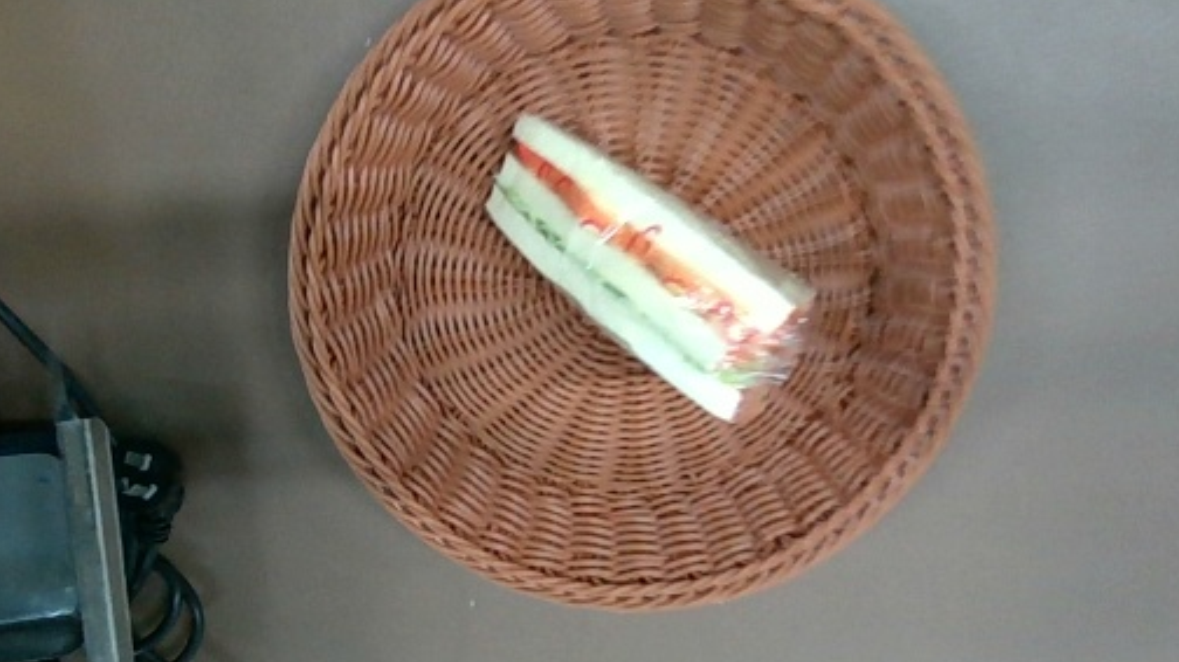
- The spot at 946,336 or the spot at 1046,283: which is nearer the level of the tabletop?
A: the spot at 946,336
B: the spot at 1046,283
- B: the spot at 1046,283
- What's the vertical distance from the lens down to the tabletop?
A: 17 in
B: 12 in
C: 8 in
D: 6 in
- A: 17 in
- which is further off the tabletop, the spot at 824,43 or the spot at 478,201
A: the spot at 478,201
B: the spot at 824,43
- B: the spot at 824,43
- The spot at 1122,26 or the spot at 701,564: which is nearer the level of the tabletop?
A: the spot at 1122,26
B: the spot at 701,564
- A: the spot at 1122,26
